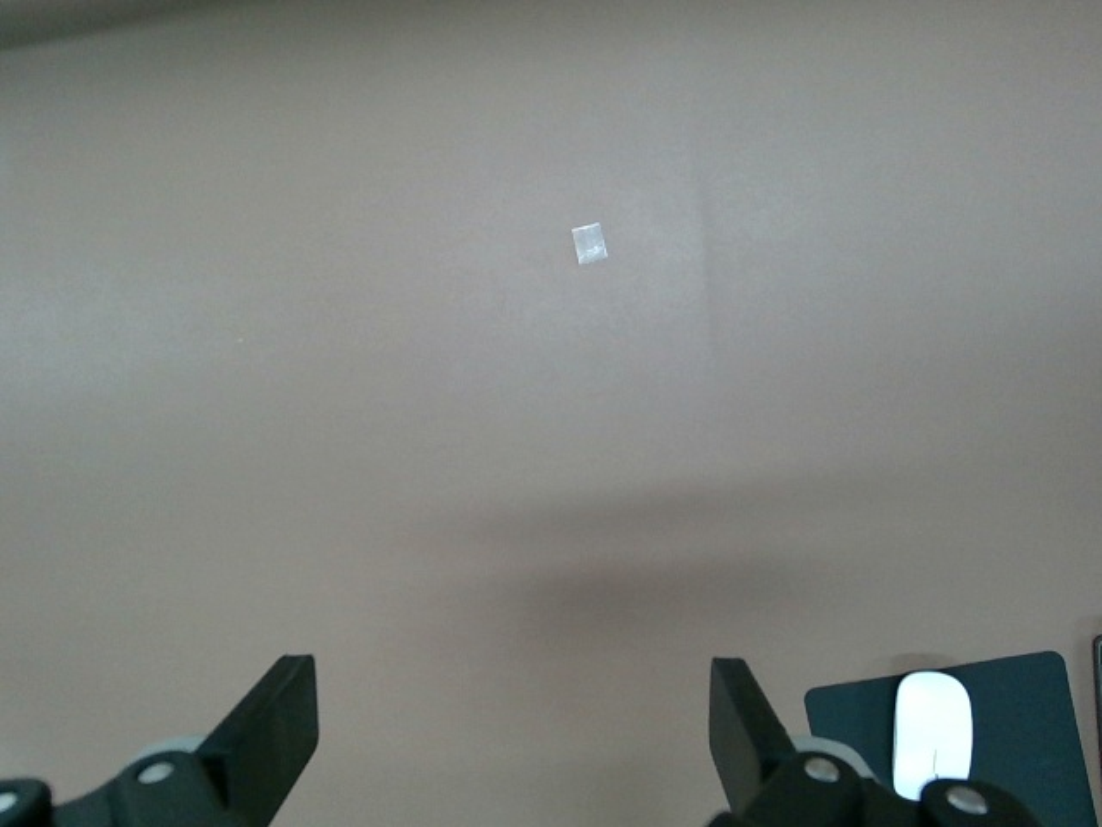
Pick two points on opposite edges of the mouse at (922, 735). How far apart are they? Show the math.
True span ≈ 5.9 cm
Endpoints: (893, 734), (971, 737)
Span in the image = √((971 - 893)² + (737 - 734)²) = 78 px
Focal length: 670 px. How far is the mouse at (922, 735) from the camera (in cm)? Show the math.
Distance from the camera = focal length · true span / span in the image = 670 · 5.9 / 78 = 50.7 cm
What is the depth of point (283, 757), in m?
0.133
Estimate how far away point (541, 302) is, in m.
0.564
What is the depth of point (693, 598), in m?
0.571
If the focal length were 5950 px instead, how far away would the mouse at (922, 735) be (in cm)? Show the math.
Distance from the camera = focal length · true span / span in the image = 5950 · 5.9 / 78 = 450.1 cm
